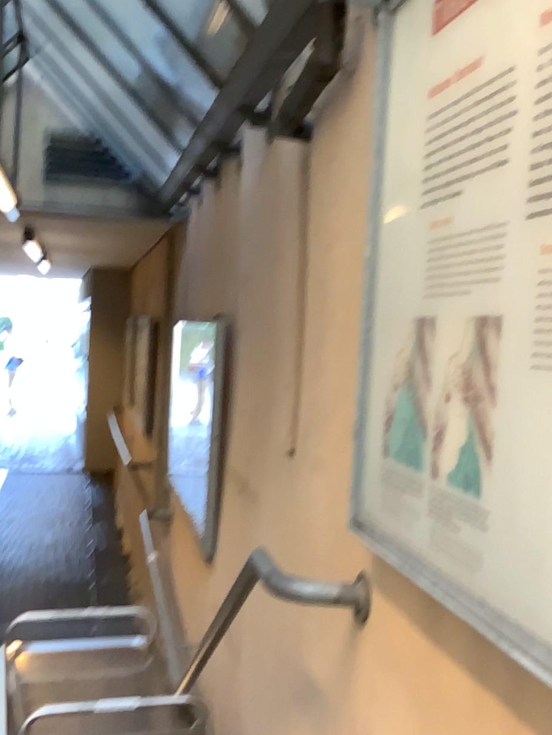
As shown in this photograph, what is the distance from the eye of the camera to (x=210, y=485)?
3.54m

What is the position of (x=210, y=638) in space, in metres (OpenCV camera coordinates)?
(-0.17, 0.68, 2.39)

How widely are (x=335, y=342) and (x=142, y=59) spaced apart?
1.66 metres

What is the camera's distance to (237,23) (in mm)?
2368

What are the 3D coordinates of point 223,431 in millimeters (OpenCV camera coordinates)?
(-186, 230, 3409)

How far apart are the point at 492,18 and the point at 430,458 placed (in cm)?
56

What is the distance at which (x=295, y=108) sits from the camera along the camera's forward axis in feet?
7.37

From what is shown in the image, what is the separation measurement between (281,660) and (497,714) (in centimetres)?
121

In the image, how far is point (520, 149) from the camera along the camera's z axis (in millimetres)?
1069

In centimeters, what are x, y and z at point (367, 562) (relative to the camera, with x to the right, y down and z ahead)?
(16, 35, 169)

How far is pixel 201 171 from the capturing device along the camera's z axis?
13.8 ft

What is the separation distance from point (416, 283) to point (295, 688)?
1139 millimetres

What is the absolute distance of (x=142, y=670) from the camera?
337cm

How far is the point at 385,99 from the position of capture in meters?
1.55

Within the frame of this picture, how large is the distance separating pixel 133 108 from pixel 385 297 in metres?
2.59

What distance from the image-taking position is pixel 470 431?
1167mm

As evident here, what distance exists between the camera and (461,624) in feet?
4.00
